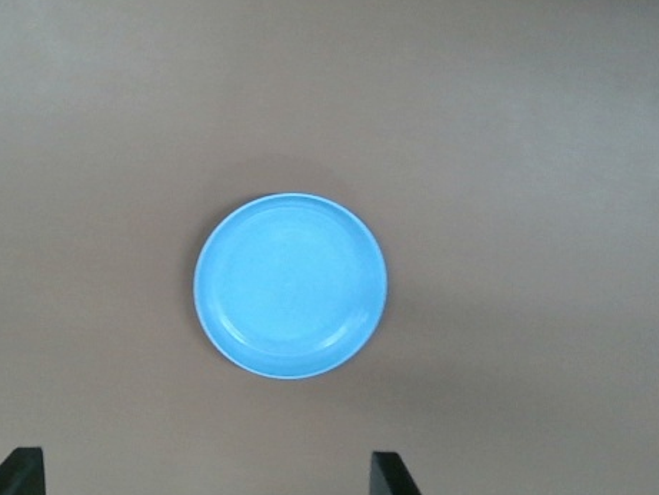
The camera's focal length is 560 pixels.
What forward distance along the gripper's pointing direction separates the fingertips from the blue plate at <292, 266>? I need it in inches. 16.6 in
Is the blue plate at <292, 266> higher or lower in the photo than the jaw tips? higher
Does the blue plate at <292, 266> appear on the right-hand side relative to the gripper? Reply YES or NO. YES
